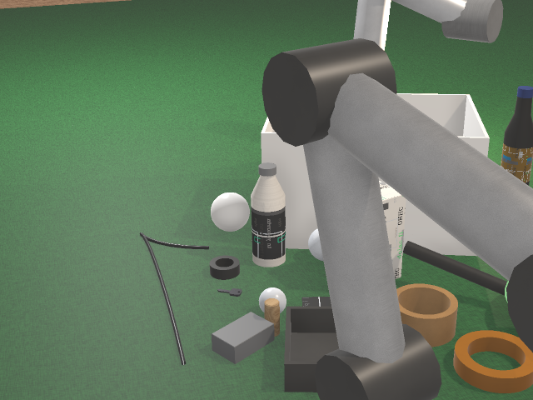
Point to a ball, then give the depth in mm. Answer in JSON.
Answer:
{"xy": [230, 212], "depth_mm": 1377}

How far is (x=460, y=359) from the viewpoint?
1.001 m

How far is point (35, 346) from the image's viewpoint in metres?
1.089

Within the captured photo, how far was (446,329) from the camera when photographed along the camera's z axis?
1.065 meters

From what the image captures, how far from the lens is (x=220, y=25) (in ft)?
10.860

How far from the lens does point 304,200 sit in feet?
4.301

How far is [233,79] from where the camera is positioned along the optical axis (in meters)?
2.451

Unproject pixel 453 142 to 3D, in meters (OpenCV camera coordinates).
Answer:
(0.150, -0.047, 0.598)

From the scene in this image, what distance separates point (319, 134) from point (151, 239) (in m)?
0.772

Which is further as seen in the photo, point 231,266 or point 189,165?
point 189,165

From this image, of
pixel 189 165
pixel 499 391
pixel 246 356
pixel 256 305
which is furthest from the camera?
pixel 189 165

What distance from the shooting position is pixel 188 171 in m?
1.711

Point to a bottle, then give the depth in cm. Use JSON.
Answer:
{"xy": [520, 137], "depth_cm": 146.8}

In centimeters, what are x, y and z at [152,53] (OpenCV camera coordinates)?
(-43.1, -55.5, 282.1)

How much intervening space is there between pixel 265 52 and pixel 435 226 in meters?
1.641

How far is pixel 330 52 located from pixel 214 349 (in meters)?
0.541

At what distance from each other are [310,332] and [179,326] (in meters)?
0.199

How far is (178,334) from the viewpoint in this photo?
3.607 ft
